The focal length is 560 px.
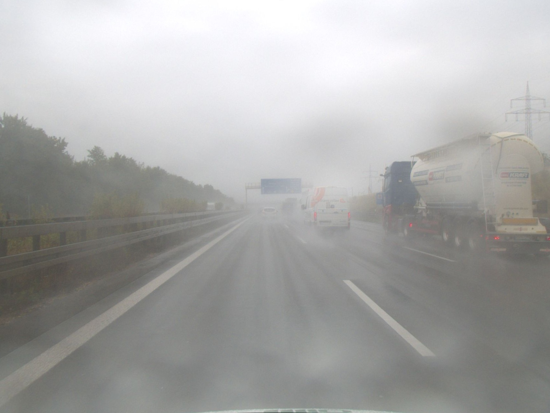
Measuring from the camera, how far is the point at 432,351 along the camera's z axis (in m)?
5.84

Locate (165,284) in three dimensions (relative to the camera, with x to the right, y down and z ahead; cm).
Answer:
(-216, 146, 1101)

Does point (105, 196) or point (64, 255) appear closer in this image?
point (64, 255)

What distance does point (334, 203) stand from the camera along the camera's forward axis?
2774 cm

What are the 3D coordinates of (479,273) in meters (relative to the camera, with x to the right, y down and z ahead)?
(6.04, 1.87, 16.37)

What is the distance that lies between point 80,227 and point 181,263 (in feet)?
10.7

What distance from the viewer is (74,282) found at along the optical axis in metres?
10.7

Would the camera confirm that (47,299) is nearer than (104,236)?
Yes

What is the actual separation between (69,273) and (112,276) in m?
2.12

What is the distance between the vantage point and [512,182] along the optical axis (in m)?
16.6

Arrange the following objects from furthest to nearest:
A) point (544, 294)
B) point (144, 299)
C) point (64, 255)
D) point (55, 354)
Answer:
point (544, 294)
point (64, 255)
point (144, 299)
point (55, 354)

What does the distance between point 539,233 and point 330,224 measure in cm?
1262

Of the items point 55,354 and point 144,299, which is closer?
point 55,354

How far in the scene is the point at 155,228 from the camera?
1938cm

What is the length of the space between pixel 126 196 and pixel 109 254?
2.93 metres

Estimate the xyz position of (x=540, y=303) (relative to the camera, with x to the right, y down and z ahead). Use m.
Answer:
(7.60, 2.64, 15.88)

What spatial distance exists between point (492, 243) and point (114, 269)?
10.6m

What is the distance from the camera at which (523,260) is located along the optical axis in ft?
48.8

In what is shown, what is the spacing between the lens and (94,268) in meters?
12.2

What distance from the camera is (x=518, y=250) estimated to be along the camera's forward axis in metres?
16.0

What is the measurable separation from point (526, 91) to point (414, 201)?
11863mm

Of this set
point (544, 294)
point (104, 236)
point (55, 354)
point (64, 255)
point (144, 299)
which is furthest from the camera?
point (544, 294)

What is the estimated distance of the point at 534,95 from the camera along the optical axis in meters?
16.2
